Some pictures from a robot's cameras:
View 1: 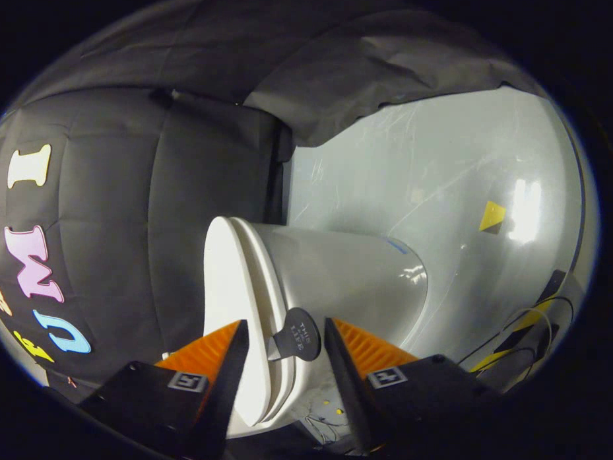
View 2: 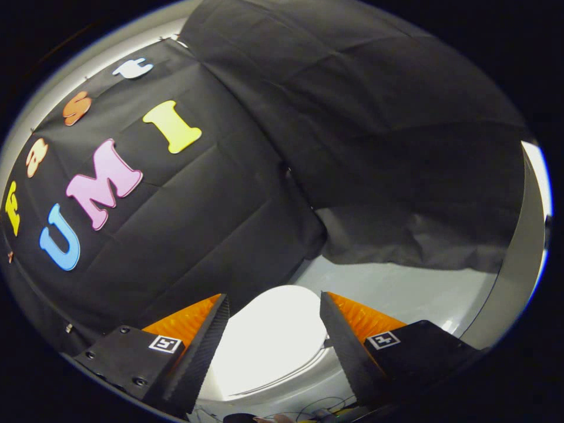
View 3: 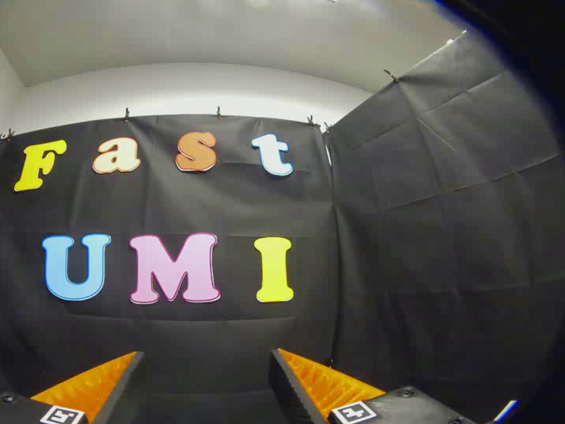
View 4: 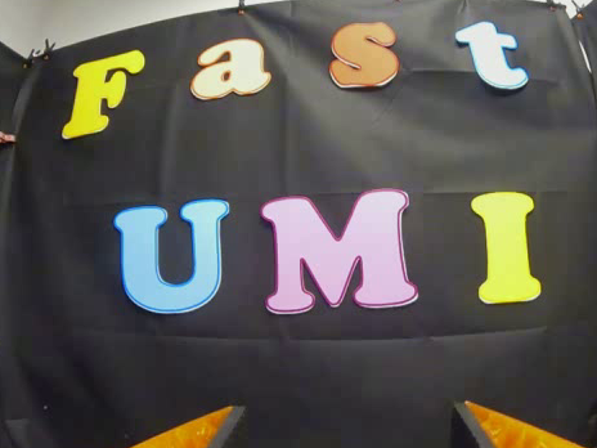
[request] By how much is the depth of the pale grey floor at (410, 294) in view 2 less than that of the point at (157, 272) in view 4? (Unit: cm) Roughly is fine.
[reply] 42 centimetres
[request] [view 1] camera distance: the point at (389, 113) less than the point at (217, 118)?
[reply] yes
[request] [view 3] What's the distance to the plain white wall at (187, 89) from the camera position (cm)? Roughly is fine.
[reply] approx. 177 centimetres
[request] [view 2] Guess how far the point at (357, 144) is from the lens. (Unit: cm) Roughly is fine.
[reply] approx. 60 centimetres
